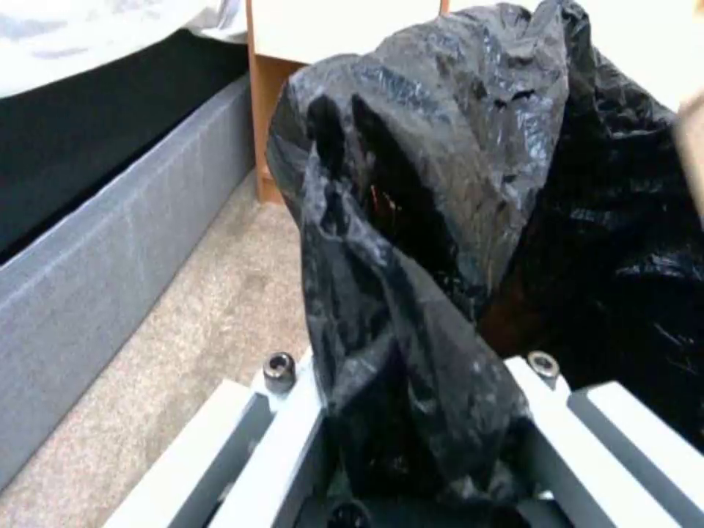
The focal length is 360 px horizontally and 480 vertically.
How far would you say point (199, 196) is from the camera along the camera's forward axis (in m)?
0.761

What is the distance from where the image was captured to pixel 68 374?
507mm

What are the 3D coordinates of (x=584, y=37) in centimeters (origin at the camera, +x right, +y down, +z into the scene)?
(9.6, -7.0, 14.6)

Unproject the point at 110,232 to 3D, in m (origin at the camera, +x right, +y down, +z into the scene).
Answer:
(-0.365, -0.035, 0.540)

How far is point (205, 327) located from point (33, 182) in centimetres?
29.4

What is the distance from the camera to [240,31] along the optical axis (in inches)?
30.99

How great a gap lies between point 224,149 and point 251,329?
1.199 ft

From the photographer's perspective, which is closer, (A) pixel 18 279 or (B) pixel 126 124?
(A) pixel 18 279

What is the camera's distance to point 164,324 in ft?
2.111

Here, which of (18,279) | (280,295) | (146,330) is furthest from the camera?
(280,295)

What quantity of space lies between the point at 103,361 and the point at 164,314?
116mm

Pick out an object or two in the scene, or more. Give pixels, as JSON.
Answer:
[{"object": "liner", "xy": [411, 243]}]

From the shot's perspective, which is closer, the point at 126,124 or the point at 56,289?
the point at 56,289

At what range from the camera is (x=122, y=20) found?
0.462 metres

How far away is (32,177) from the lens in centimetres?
44.8

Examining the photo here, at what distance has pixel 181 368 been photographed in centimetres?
59.1

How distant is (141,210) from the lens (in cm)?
59.7

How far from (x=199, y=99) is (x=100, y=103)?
0.268m
